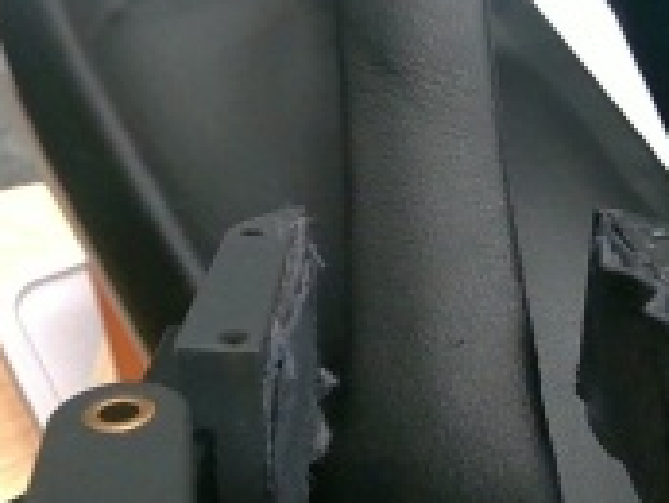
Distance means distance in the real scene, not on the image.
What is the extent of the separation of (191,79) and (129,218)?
0.049 m

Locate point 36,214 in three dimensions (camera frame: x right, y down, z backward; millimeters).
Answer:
(-120, -15, -346)

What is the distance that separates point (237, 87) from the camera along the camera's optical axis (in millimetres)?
168

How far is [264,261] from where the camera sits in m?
0.093

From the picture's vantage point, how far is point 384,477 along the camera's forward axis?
9.5cm

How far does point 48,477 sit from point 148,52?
0.116m

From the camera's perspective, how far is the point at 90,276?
0.327m

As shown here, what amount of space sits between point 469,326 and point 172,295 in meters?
0.044

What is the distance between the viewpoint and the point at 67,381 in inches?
11.93

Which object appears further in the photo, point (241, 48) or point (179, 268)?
point (241, 48)

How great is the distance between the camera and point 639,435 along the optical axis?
90 mm

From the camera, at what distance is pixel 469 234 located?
0.382ft

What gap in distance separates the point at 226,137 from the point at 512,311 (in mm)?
79

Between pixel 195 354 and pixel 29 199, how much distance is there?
0.971 ft

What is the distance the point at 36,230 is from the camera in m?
0.341

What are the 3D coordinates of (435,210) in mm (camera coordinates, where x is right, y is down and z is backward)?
(15, -6, -121)

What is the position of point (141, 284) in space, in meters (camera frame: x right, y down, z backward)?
(-0.028, 0.005, -0.123)

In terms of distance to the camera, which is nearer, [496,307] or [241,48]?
[496,307]

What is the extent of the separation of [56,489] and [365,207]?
0.241 ft

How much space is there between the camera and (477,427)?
0.094 metres
